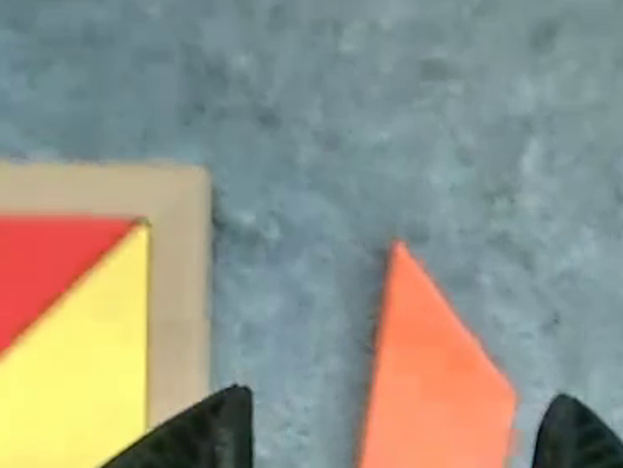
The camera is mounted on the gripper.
The nearer to the camera, of the orange parallelogram at pixel [436, 444] and point [591, 446], is point [591, 446].
Point [147, 222] lies at a distance from the orange parallelogram at pixel [436, 444] of about 66mm.
The scene depth at point [33, 253] is 137mm.
Point [371, 219] is at a depth of 147mm.
The estimated depth of point [284, 38] from the camera is 147mm.
The depth of point [275, 443] is 147mm.
